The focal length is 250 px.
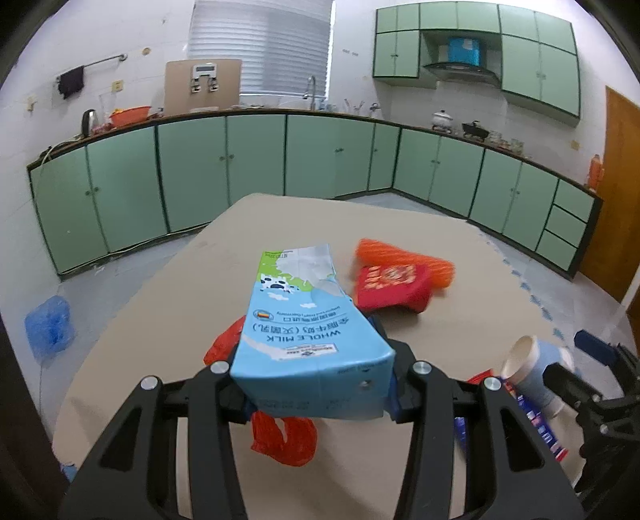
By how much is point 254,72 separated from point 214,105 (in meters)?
0.635

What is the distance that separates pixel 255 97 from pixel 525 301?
2.130 meters

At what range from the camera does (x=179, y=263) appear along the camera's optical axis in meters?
0.309

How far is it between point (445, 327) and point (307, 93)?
236.9 centimetres

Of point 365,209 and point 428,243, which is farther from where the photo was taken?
point 365,209

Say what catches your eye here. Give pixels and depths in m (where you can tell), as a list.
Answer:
- wooden door (620,192)
- blue plastic bag (48,326)
- blue whole-milk carton (304,320): 0.097 m
- beige table (160,320): 0.220 m
- crumpled red plastic bag (283,444)

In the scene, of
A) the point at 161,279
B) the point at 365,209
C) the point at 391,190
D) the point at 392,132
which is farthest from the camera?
the point at 391,190

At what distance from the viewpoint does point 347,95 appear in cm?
223.1

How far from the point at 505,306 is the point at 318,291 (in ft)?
0.966

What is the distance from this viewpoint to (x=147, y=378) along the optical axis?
0.062 meters

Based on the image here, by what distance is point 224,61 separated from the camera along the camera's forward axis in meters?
1.150

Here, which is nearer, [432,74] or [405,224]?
[405,224]

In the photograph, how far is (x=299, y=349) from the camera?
0.254 ft

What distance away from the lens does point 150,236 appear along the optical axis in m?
1.253

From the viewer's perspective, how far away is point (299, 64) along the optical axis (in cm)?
175.0

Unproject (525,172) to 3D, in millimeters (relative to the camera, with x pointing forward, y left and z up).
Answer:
(1404, -1659, 743)

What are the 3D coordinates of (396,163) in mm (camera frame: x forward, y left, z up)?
(2426, -792, 1067)

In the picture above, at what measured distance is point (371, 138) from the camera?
204.3 centimetres
